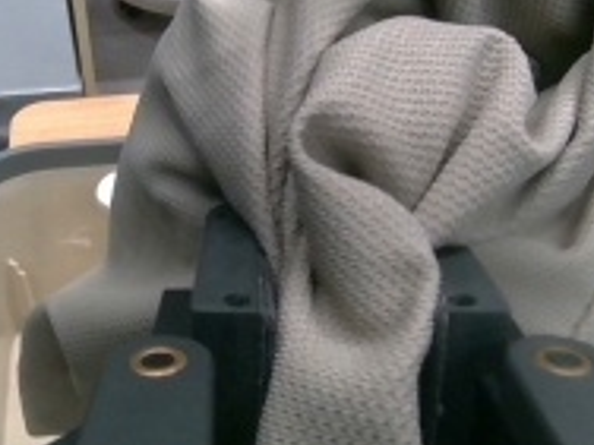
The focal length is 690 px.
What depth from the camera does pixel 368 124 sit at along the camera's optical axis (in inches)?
3.44

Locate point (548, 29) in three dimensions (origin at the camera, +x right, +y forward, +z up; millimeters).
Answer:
(37, 103, 28)

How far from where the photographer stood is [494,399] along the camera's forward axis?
0.258 ft

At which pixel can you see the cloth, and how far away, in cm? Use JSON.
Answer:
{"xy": [371, 105], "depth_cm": 8.8}

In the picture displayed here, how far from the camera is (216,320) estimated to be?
3.10 inches

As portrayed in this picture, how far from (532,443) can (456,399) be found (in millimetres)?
16

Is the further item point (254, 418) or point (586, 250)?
point (586, 250)

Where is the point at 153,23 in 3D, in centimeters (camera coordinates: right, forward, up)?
(-40.6, 189.5, 55.9)

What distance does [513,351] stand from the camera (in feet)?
0.248

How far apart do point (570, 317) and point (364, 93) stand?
0.049 meters

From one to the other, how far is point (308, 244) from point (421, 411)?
0.082ft

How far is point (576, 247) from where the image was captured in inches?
4.01

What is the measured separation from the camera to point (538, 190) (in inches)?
3.78

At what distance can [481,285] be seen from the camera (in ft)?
0.279

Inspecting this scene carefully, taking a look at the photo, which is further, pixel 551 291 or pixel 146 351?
pixel 551 291

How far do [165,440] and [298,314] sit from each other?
28 mm

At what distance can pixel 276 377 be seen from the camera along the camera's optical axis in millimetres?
81

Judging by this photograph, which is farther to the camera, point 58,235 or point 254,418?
point 58,235
